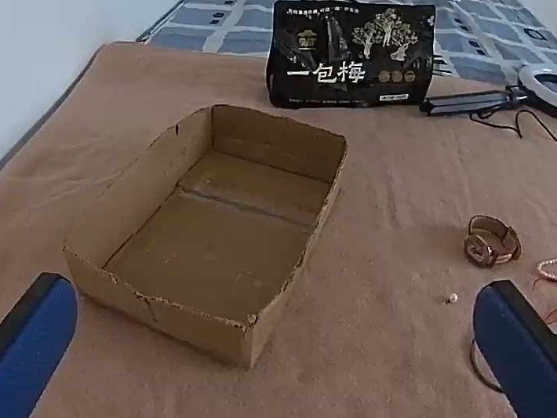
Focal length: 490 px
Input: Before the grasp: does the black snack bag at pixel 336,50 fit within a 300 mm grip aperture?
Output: Yes.
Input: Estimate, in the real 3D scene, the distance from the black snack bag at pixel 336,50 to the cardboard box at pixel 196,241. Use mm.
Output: 341
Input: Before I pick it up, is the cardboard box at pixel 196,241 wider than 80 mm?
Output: Yes.
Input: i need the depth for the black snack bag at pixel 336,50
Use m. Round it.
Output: 0.65
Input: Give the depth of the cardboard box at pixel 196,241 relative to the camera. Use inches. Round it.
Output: 17
